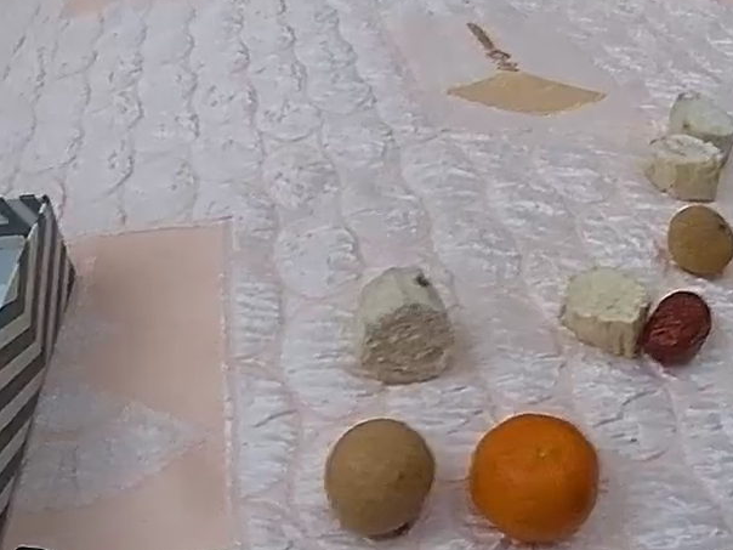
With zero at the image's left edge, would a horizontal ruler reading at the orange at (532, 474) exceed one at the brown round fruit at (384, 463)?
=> Yes.
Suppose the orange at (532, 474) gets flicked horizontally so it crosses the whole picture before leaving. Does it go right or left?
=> Left.
